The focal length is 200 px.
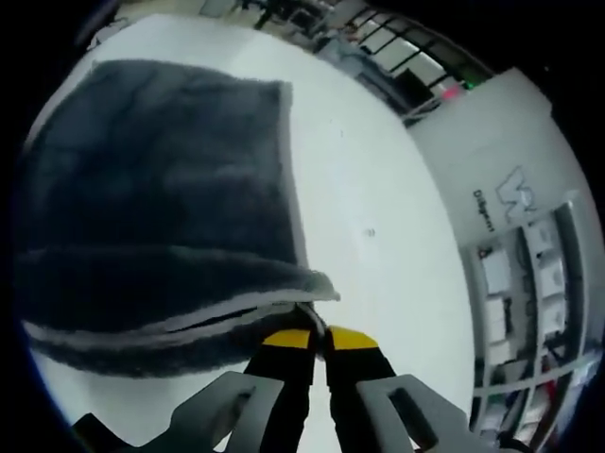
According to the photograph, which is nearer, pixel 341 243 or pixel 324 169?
pixel 341 243

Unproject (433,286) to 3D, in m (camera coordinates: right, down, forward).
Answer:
(0.241, 0.105, 0.350)

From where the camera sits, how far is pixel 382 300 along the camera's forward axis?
0.765 ft

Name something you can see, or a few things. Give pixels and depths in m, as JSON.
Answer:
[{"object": "towel", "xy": [152, 198], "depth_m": 0.108}, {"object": "table", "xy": [378, 218], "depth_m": 0.294}, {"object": "white wall", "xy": [465, 142], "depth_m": 1.708}]

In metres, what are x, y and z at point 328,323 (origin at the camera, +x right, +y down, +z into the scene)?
(0.012, 0.083, 0.175)

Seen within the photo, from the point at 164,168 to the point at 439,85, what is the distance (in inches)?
155.90

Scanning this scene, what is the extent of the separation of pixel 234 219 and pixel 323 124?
0.25 m

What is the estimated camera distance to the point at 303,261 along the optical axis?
0.601ft

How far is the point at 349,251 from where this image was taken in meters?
0.23

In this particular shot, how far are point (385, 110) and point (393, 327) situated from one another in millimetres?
819

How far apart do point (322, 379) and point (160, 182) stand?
215 mm

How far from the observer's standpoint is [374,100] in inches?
26.53

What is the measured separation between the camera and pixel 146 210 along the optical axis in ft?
0.34

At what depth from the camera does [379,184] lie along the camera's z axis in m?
0.34

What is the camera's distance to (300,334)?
89 millimetres

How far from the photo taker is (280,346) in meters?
0.08

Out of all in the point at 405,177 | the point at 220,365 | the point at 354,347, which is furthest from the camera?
the point at 405,177

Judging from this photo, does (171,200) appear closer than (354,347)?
No
